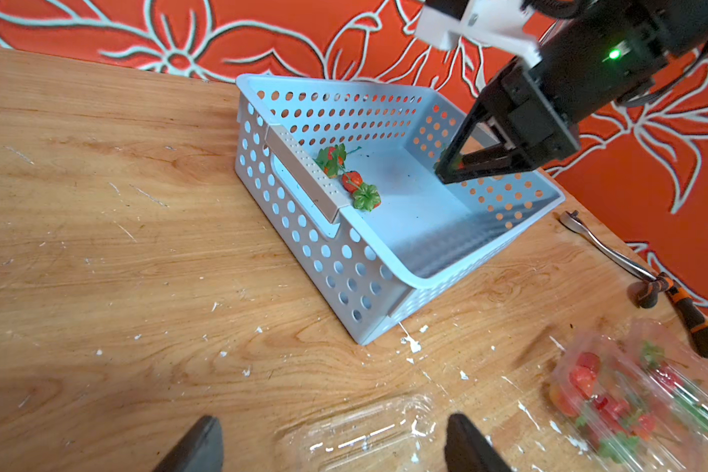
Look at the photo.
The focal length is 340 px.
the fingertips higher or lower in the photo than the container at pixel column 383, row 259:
Lower.
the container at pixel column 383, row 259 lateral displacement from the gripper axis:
0.03 m right.
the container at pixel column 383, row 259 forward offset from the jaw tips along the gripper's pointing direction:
0.10 m.
